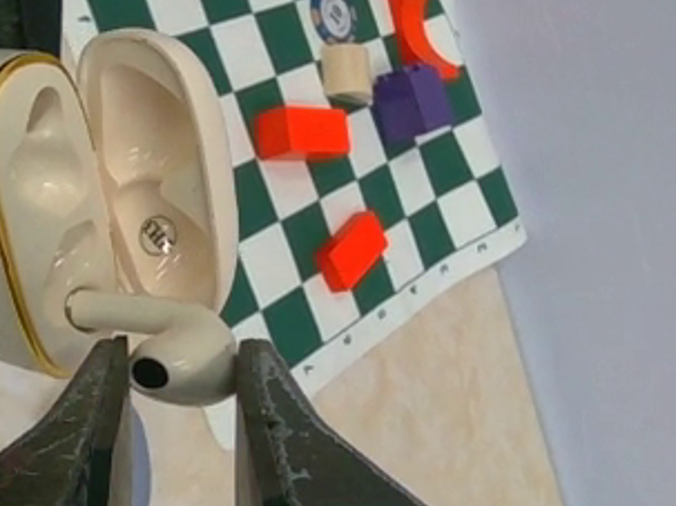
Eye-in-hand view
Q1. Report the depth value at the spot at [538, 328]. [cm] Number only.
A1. 72.9

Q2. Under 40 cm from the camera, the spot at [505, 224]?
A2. no

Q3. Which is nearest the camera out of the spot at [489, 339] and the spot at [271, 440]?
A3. spot at [271, 440]

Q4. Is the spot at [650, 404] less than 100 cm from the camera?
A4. yes

